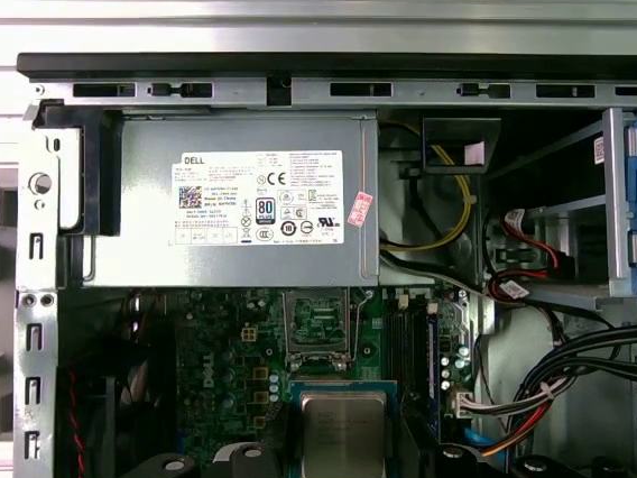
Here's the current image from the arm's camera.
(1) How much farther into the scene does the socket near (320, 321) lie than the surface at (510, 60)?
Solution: 0.148 m
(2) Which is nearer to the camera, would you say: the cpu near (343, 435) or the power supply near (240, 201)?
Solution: the cpu
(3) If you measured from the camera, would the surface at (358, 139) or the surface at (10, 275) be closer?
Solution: the surface at (358, 139)
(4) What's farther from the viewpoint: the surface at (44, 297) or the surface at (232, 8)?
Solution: the surface at (232, 8)
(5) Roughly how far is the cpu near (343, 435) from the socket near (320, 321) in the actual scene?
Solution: 0.189 m
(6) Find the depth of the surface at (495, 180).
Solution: 0.339 m
